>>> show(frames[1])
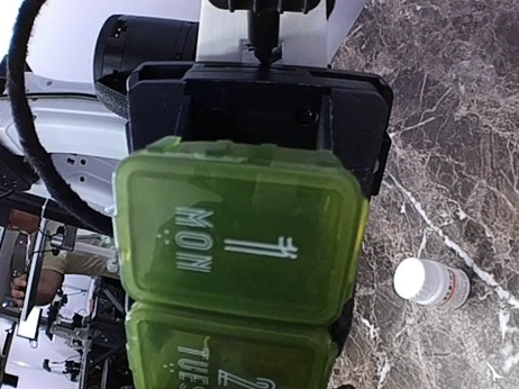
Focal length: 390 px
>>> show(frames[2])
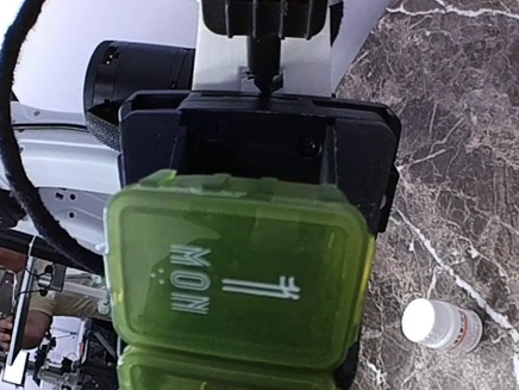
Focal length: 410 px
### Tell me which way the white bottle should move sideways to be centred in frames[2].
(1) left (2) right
1

